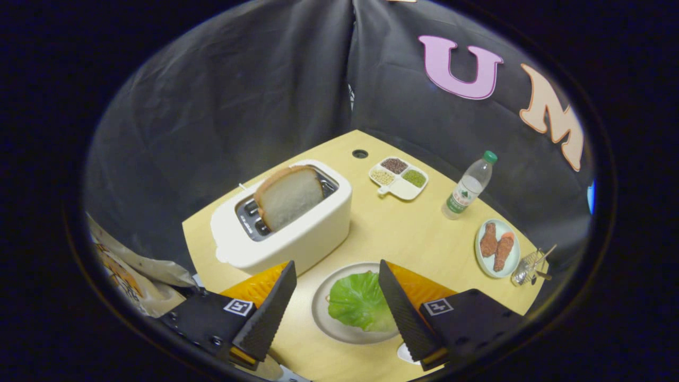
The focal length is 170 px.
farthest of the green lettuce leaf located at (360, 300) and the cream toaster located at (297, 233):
the green lettuce leaf
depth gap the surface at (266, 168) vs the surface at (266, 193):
53.3 centimetres
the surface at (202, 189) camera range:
54.4 centimetres
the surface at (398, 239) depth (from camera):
36.7 centimetres
